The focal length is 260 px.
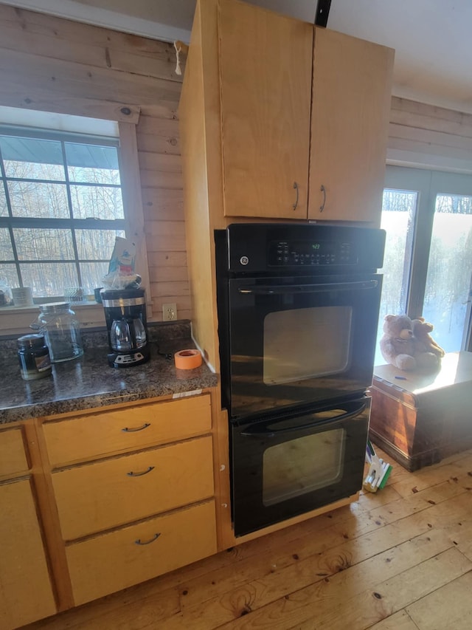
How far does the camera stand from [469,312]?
2504 mm

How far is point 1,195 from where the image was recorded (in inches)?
50.6

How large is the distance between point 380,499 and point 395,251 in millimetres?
1754

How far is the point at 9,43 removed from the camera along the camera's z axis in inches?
44.7

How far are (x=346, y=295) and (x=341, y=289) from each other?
5cm

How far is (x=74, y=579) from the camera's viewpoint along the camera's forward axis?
956 mm

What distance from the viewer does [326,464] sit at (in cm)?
124

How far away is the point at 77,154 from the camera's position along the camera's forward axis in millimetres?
1376

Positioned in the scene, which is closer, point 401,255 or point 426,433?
point 426,433

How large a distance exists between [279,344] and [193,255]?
1.99ft

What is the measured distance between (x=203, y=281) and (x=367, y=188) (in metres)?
0.77

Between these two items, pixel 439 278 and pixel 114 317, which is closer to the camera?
pixel 114 317

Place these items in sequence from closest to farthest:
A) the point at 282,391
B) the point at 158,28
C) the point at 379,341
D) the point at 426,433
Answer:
the point at 282,391
the point at 158,28
the point at 426,433
the point at 379,341

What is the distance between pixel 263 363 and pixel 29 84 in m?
1.61

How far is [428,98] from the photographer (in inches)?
74.3

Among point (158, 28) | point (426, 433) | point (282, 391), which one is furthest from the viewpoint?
point (426, 433)

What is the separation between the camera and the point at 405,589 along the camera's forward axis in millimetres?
1076

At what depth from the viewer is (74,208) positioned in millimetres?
1394

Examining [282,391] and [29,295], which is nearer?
[282,391]

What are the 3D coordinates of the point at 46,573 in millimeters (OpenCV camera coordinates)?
(-661, 902, 912)

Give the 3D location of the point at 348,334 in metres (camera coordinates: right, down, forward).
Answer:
(0.48, 0.09, 1.12)

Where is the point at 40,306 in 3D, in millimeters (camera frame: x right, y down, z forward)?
(-909, -38, 1216)

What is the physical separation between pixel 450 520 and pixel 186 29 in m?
2.84
